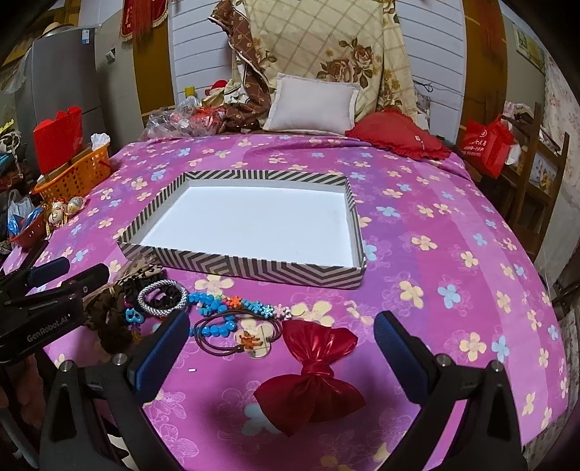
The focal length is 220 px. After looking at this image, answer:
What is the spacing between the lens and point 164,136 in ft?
2.79

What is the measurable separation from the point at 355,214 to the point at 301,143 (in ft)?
1.30

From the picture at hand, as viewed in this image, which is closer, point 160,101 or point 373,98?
point 373,98

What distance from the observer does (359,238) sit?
254 millimetres

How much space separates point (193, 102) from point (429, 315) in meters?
1.29

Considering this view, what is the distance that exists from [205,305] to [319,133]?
0.88 meters

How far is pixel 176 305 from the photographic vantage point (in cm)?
20.3

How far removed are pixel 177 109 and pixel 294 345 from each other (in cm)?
124.6

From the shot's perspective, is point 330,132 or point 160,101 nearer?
point 330,132

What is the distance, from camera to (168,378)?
0.538ft

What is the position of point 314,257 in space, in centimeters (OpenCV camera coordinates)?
(4.3, 1.2, 27.8)

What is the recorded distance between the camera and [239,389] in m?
0.16

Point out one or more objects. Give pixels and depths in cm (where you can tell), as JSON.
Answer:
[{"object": "charm", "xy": [250, 341], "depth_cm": 19.2}, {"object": "red bow", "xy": [315, 376], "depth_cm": 15.2}, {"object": "shallow striped box", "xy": [253, 269], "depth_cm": 23.7}, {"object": "red bag", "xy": [485, 145]}, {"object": "black-and-white bangle", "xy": [163, 298]}]

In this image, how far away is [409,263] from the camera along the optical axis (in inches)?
10.40

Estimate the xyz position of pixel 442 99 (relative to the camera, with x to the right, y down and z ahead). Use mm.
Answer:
(886, -810, 751)

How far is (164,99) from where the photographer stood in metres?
1.09

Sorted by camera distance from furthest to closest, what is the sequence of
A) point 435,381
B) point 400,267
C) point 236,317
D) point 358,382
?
1. point 400,267
2. point 236,317
3. point 358,382
4. point 435,381

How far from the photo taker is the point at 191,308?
0.735ft
